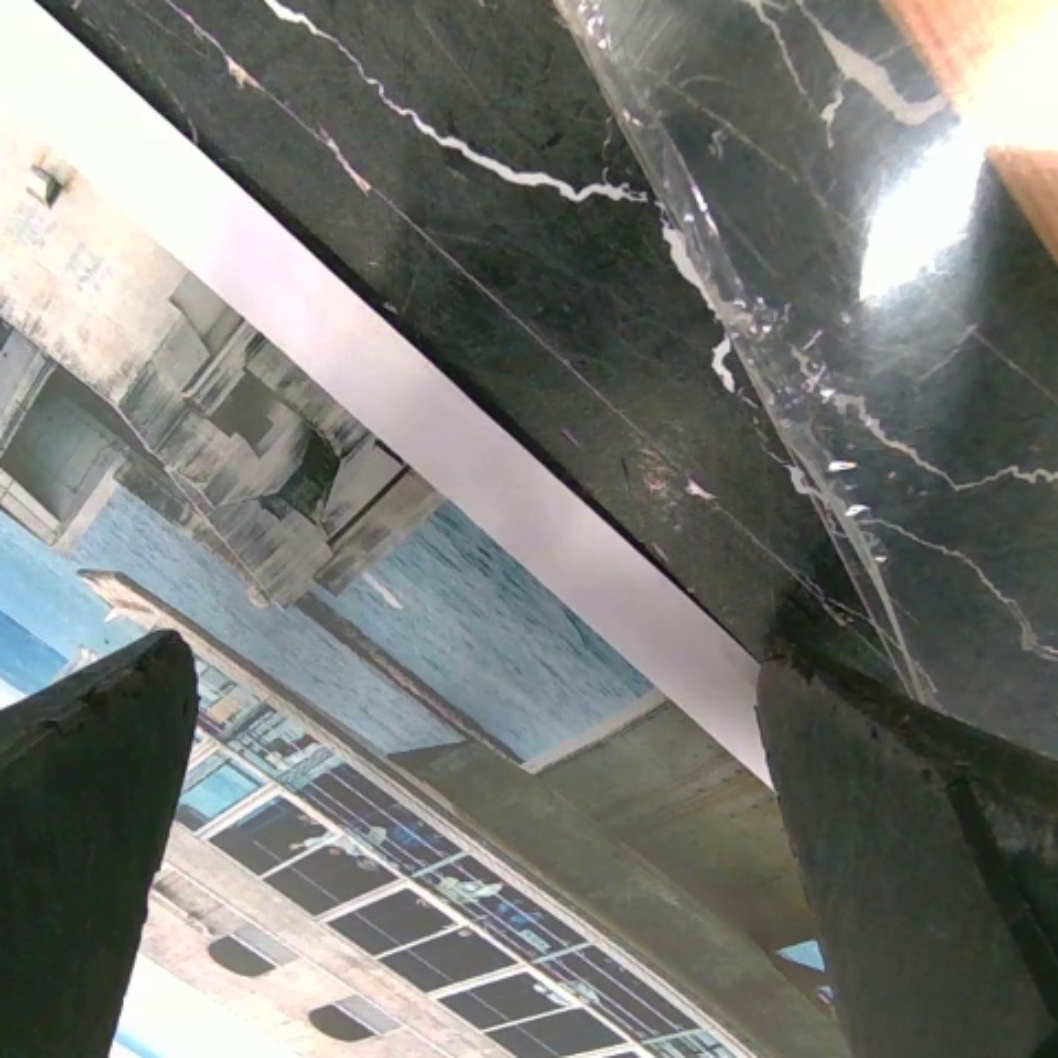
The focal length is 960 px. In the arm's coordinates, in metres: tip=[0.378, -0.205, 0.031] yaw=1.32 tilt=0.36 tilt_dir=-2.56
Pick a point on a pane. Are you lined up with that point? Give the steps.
Pane: pixel (807, 289)
Spot straight below the gripper: (488, 619)
Offset right in the picture ≈ 0.038 m
Offset up in the picture ≈ 0.059 m
Picture right, in the arm's axes = (cos(yaw), sin(yaw)) = (cos(1.32), sin(1.32)) = (0.248, 0.969)
Picture up, in the arm's axes = (-sin(yaw), cos(yaw)) = (-0.969, 0.248)
Move = offset right × picture right + offset up × picture up = 0.038 × (0.248, 0.969) + 0.059 × (-0.969, 0.248) = (-0.048, 0.051) m
New position = tip + move = (0.378, -0.205) + (-0.048, 0.051) = (0.330, -0.154) m
Distance to move = √((-0.048)² + 0.051²) = 0.070 m
Lined up (within 0.02 m)? 0.070 ≥ 0.02, so no
